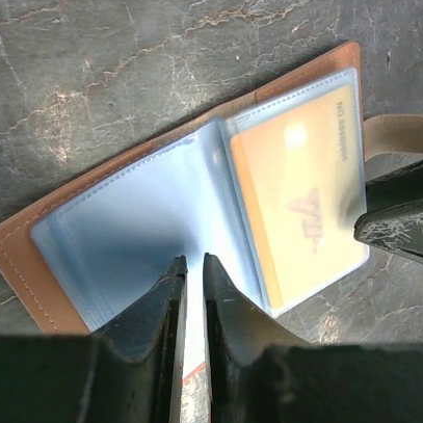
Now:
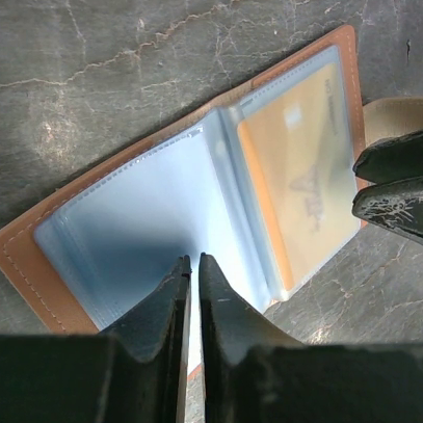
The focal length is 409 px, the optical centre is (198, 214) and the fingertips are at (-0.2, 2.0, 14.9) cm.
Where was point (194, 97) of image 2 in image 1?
[152, 131]
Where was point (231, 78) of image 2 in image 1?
[191, 109]
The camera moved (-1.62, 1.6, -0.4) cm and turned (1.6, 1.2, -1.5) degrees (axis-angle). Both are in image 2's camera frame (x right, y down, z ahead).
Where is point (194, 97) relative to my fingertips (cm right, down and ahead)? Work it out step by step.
Match in image 1: (152, 131)
Lens distortion: small
Corrected for the turn = (152, 131) rotated by (-1.6, -1.2, 1.5) degrees = (146, 141)
Parallax in x = 146 - 194 = -48 px
Pixels from centre = 146 - 198 = -52 px
Depth = (focal length * move right - pixels from centre * move ahead) / parallax = (409 * (-1.62) - (-52) * (-0.4)) / (-48) = (-662.58 - 20.8) / (-48) = -683.38 / (-48) = 14.2 cm
Right of the camera = (x - centre x) * depth / focal length = (194 - 198) * 14.2 / 409 = -0.1 cm
Down from the camera = (y - centre y) * depth / focal length = (97 - 214) * 14.2 / 409 = -4.1 cm
Offset = (right, down, depth) - fingertips = (-0.1, -4.1, 14.2) - (-0.2, 2.0, 14.9) = (0.1, -6.1, -0.7) cm
Between the fingers? no
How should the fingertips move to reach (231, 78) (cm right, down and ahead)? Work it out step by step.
Match in image 1: (191, 109)
Lens distortion: small
Corrected for the turn = (191, 109) rotated by (-1.6, -1.2, 1.5) degrees = (185, 121)
Parallax in x = 185 - 231 = -46 px
Pixels from centre = 185 - 198 = -13 px
Depth = (focal length * move right - pixels from centre * move ahead) / parallax = (409 * (-1.62) - (-13) * (-0.4)) / (-46) = (-662.58 - 5.2) / (-46) = -667.78 / (-46) = 14.5 cm
Right of the camera = (x - centre x) * depth / focal length = (231 - 198) * 14.5 / 409 = 1.2 cm
Down from the camera = (y - centre y) * depth / focal length = (78 - 214) * 14.5 / 409 = -4.8 cm
Offset = (right, down, depth) - fingertips = (1.2, -4.8, 14.5) - (-0.2, 2.0, 14.9) = (1.4, -6.8, -0.4) cm
Between the fingers? no
